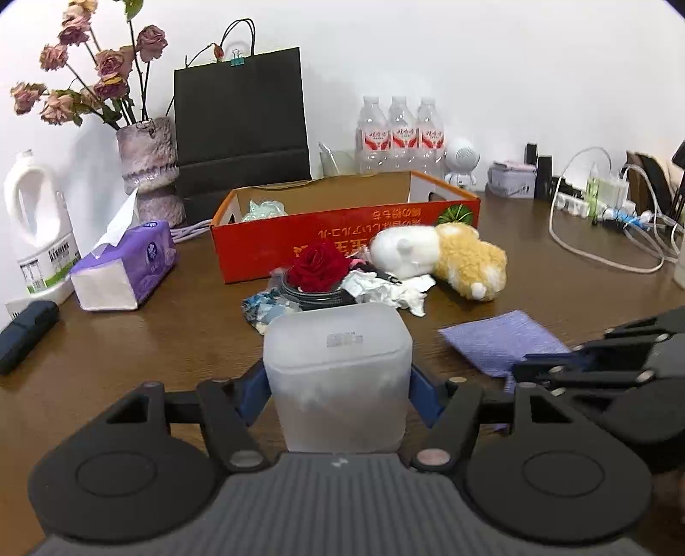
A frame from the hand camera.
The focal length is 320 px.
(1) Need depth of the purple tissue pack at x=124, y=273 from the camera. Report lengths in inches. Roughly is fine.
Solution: 12 inches
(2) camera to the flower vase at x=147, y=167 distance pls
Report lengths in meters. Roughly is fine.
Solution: 0.51 meters
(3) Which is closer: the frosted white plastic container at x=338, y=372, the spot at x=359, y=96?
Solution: the frosted white plastic container at x=338, y=372
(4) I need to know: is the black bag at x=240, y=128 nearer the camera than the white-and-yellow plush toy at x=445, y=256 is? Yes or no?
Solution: no
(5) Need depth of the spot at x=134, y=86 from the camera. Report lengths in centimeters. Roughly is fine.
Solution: 44 centimeters
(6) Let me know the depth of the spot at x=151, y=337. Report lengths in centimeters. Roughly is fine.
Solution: 27 centimeters
